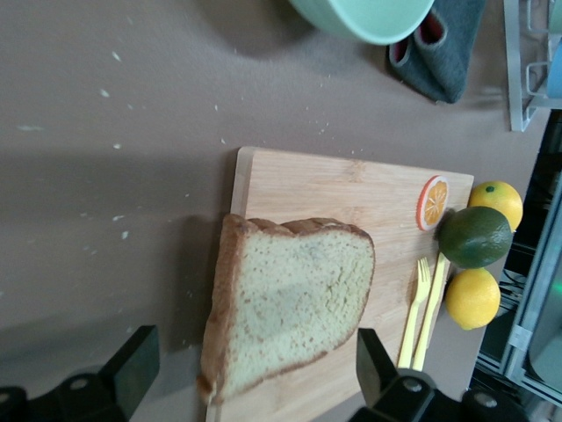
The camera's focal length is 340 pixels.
Estimate the extra distance from the camera to the surface at (360, 88) compared with the slice at (290, 300). Answer in cm.
=> Roughly 3.8 centimetres.
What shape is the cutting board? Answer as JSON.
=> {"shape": "rectangular"}
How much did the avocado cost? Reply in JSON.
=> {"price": null, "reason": "can't tell from the photo"}
What depth would a depth sensor at the camera report for the surface at (149, 155) (cm)?
=> It's about 17.3 centimetres away.
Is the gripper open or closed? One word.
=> Open
